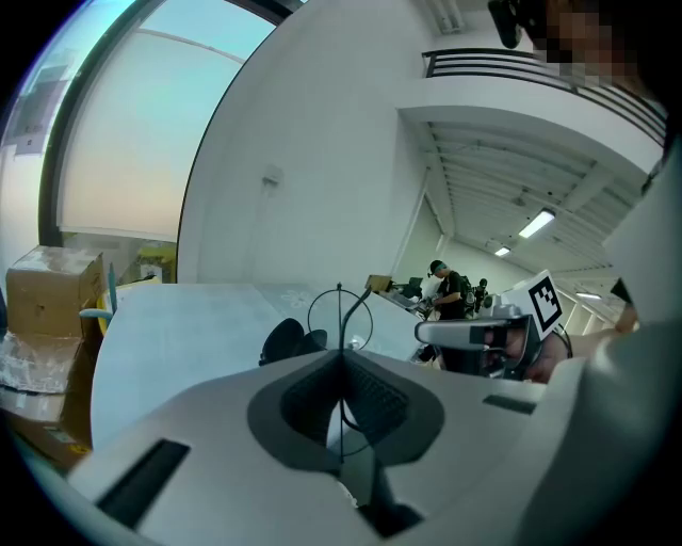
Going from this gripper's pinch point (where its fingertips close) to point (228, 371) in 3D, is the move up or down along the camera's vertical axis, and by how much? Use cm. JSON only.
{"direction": "down", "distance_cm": 13.8}

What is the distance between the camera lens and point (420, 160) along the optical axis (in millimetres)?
1705

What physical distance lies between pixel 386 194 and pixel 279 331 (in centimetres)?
155.0

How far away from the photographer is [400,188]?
1.61 m

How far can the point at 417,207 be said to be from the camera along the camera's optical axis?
81.21 inches

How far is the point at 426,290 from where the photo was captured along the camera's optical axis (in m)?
4.84

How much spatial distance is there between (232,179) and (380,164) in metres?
1.19

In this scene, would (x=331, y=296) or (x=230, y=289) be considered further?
(x=331, y=296)

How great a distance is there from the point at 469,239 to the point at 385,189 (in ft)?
14.57

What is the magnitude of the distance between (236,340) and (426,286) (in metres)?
5.46

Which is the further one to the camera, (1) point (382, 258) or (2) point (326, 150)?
(1) point (382, 258)

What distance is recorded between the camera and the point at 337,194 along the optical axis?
1.06 metres

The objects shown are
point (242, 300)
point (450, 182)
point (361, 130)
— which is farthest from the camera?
point (450, 182)

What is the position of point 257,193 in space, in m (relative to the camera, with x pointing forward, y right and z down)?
(0.701, -0.412, -0.390)

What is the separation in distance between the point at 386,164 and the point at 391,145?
204mm

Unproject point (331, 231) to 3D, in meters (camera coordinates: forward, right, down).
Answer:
(1.163, -0.062, -0.295)

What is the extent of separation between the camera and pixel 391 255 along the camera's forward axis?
6.822ft

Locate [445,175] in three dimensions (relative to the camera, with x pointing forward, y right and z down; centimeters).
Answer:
(218.1, 177.3, -162.6)

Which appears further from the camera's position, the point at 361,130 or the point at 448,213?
the point at 448,213

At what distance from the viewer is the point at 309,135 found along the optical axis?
0.74 metres

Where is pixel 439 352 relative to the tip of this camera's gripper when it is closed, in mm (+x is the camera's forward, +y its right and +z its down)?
(71, 124, 54)

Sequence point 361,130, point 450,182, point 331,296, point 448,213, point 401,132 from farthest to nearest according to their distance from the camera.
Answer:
point 448,213, point 450,182, point 401,132, point 361,130, point 331,296

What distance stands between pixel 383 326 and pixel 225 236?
2.734 feet

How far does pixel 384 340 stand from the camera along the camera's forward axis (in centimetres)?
53.5

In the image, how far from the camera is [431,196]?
8.597 feet

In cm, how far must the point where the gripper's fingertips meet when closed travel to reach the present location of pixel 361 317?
57.4

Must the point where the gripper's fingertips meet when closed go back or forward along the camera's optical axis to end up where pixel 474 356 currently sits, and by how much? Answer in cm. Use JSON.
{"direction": "forward", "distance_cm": 4.6}
